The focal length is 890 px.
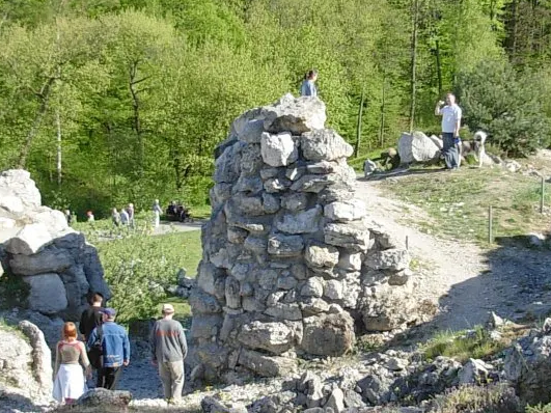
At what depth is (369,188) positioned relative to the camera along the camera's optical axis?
83.8 ft

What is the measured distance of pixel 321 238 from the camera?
1699cm

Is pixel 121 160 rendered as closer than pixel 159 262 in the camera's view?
No

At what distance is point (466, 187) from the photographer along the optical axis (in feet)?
82.0

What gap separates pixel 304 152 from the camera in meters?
17.3

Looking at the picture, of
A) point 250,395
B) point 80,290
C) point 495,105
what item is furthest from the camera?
point 495,105

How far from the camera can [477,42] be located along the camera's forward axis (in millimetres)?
47694

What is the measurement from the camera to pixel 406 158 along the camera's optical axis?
2764 cm

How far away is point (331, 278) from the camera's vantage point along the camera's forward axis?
672 inches

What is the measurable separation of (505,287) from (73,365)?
9478 millimetres

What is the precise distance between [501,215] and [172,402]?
37.8ft

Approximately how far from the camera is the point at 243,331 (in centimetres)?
1716

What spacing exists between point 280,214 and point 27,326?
561 centimetres

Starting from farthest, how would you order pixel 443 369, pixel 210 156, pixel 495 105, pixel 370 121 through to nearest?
1. pixel 370 121
2. pixel 210 156
3. pixel 495 105
4. pixel 443 369

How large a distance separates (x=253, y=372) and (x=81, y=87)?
95.8ft

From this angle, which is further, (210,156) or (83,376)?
(210,156)

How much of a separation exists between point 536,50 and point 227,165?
3914 cm

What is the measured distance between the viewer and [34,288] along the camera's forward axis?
20.1 metres

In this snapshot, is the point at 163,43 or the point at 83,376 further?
the point at 163,43

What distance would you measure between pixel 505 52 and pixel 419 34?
5.14 metres

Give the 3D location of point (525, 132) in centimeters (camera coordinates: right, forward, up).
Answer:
(855, 3050, 253)

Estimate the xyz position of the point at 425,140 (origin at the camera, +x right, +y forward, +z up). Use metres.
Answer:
(4.64, 27.52, 2.03)

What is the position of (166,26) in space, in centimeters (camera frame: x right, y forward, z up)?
(-552, 4521, 911)
